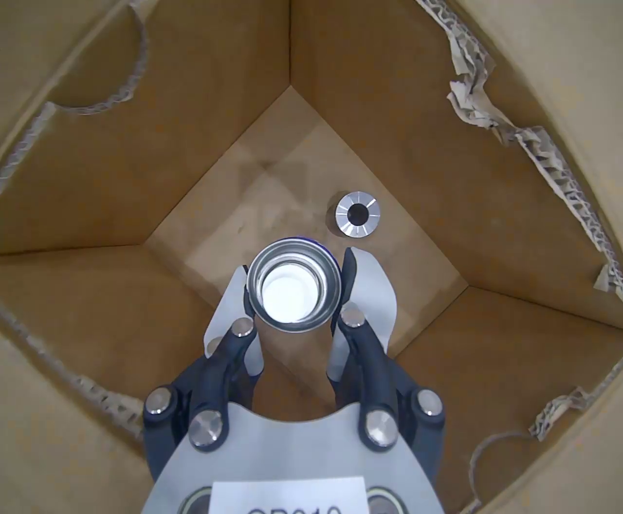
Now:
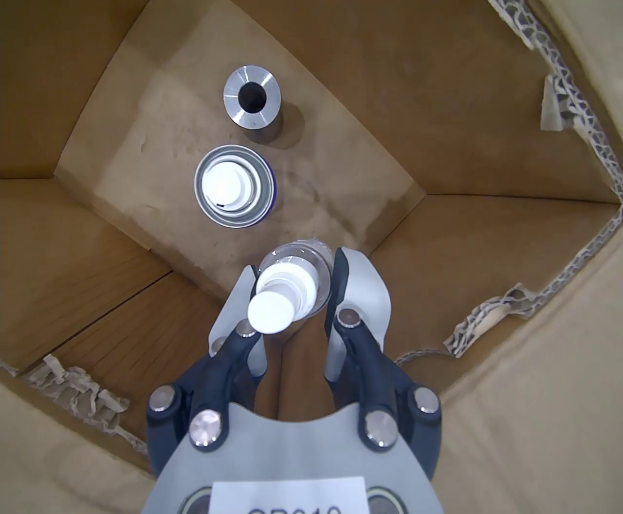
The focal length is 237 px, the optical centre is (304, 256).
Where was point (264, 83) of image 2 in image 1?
[368, 206]
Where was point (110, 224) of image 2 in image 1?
[194, 293]
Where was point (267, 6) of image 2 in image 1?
[370, 144]
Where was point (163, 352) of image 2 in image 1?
hidden
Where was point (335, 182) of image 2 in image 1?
[397, 272]
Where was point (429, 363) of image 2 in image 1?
[514, 447]
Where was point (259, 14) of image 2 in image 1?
[355, 142]
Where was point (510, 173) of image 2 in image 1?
[559, 297]
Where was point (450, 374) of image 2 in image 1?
[534, 455]
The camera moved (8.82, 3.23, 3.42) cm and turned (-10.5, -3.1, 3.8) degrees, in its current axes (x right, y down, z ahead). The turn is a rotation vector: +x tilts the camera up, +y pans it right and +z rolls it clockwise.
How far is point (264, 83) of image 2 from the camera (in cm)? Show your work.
Same point in image 1: (368, 206)
Lens distortion: too large to triangulate
Estimated depth ≈ 14.9 cm
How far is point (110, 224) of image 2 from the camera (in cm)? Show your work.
Same point in image 1: (194, 293)
Lens distortion: small
With the camera's turn undone = (194, 293) rotated by (10.5, 3.1, -3.8) degrees = (212, 255)
Shift in x = 212 − 110 = 102 px
Pixels from centre = 212 − 304 = -92 px
Depth = (focal length × move right − pixels from centre × move ahead) / shift = (237 × 8.82 − (-92) × 3.42) / 102 = (2090.34 − (-314.64)) / 102 = 2404.98 / 102 = 23.6 cm
